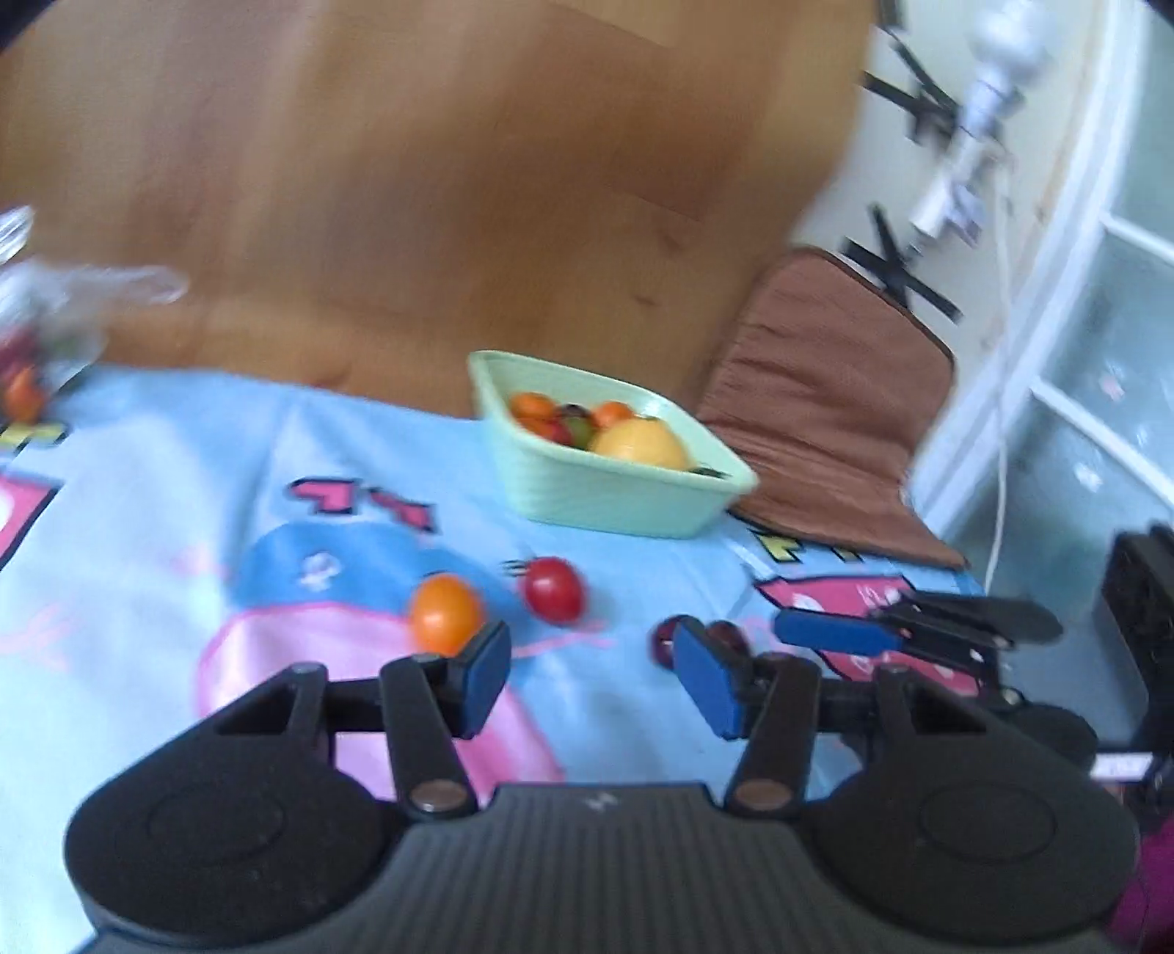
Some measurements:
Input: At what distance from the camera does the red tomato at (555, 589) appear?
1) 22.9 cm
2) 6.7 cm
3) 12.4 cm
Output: 1)
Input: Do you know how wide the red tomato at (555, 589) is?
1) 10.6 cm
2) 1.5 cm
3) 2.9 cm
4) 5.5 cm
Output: 3)
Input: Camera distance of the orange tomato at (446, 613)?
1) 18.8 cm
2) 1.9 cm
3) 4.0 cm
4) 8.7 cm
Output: 1)
